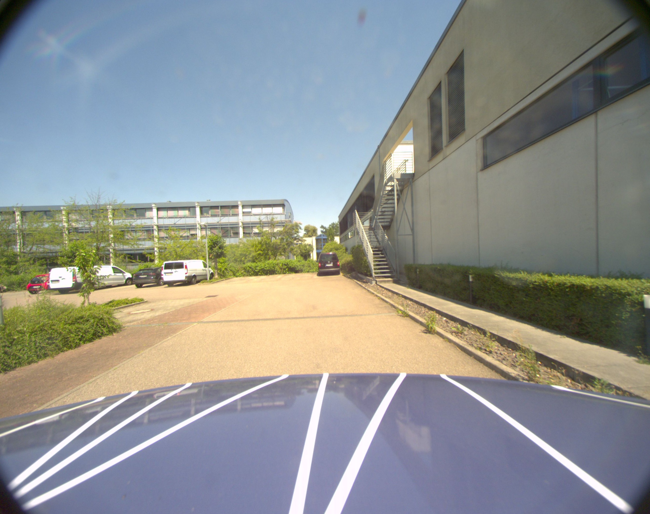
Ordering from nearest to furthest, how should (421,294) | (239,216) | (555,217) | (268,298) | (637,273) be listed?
(637,273) → (555,217) → (421,294) → (268,298) → (239,216)

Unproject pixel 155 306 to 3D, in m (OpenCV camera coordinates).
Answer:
(-7.58, 2.08, 10.13)

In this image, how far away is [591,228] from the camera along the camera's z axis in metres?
4.05

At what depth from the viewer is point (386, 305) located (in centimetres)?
729

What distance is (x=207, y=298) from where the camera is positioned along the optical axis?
11.5 m

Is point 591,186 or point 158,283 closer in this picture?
point 591,186

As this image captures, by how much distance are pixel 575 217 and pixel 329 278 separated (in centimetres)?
1310

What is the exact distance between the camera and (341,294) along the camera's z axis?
33.4 ft

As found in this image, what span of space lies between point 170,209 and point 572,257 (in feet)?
130

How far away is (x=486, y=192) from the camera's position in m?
6.46

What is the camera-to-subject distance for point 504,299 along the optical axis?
4489mm

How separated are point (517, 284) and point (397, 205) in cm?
989

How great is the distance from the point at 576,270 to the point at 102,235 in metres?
41.1

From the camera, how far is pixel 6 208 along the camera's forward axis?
3142cm

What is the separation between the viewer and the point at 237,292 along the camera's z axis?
42.2 ft

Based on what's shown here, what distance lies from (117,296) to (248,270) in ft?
31.1

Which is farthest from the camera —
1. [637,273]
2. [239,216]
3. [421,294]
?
[239,216]

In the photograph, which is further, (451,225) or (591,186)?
(451,225)

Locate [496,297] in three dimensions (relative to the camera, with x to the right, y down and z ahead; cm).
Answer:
(351, 78, 471)

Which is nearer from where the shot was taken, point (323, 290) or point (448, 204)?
point (448, 204)

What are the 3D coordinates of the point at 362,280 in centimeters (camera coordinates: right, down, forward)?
(212, 120, 1334)

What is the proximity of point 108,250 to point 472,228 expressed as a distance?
38.6 m

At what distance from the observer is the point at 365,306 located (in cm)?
761
